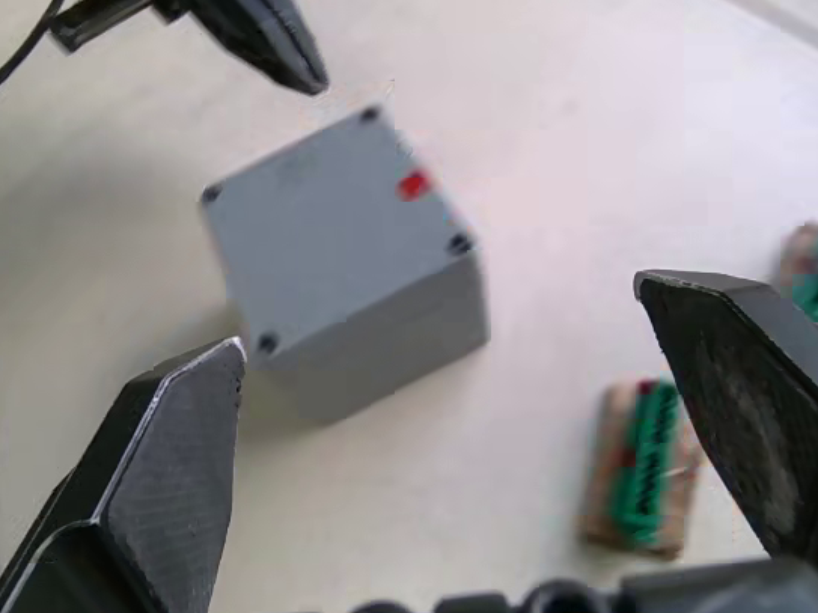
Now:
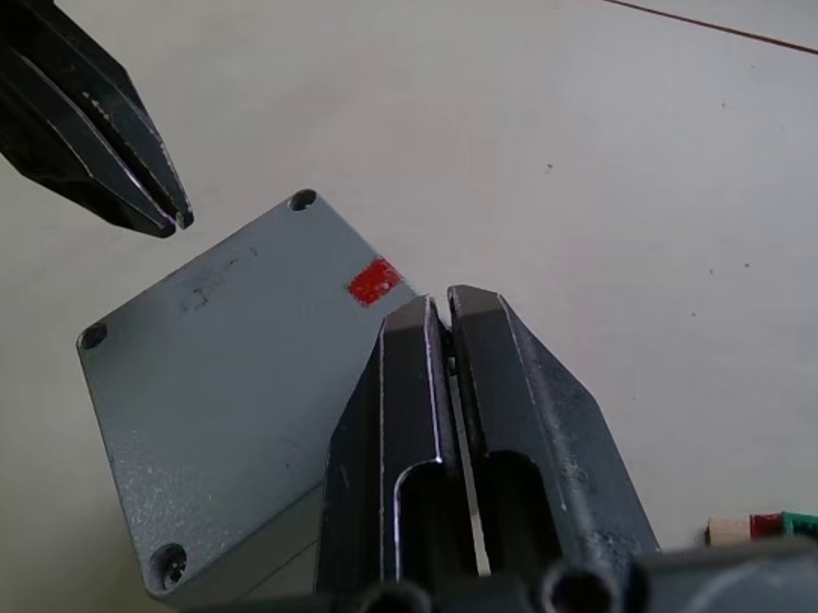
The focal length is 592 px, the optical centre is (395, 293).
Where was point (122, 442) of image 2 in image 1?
[238, 254]
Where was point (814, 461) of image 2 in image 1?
hidden
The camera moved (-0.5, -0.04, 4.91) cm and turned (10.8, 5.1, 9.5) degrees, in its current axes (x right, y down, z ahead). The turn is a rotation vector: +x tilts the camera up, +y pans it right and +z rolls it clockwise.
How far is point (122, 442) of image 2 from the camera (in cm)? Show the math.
Match in image 1: (238, 254)
Lens distortion: small
Corrected for the turn = (238, 254) rotated by (-10.8, -5.1, -9.5) degrees = (183, 398)
Shift in x = 183 − 122 = 61 px
Pixels from centre = 183 − 395 = -212 px
Depth = (focal length × move right − pixels from centre × move ahead) ÷ shift = (592 × (-0.5) − (-212) × 4.91) ÷ 61 = (-296 − (-1040.92)) ÷ 61 = 744.92 ÷ 61 = 12.2 cm
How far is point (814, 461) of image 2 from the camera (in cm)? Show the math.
Match in image 1: hidden, so can't triangulate
Depth by eye ≈ 13.6 cm
